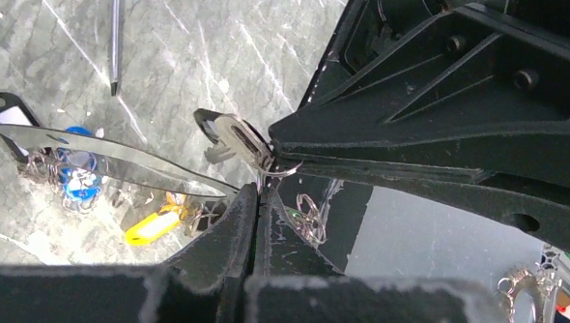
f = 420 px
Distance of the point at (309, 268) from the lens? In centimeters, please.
About 7.9 centimeters
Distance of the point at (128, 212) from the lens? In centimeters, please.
About 29.4 centimeters
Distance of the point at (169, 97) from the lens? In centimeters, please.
About 31.6 centimeters
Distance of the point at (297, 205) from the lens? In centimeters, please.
About 38.0 centimeters
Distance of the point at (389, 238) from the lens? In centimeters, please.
About 44.9 centimeters
